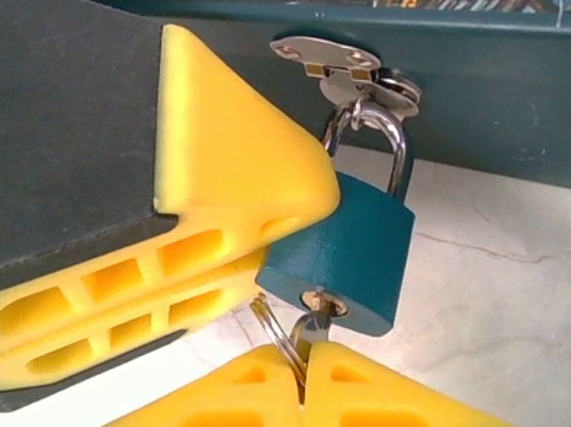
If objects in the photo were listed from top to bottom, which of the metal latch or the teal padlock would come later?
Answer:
The teal padlock.
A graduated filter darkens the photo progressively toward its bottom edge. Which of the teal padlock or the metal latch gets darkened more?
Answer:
The teal padlock.
